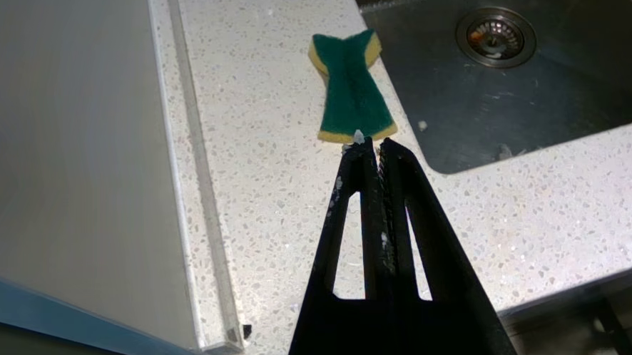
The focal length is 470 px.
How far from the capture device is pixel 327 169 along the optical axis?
1.042ft

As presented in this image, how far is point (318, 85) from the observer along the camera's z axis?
0.346 metres

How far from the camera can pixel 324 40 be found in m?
0.348

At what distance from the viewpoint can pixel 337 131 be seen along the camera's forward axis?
0.312 m
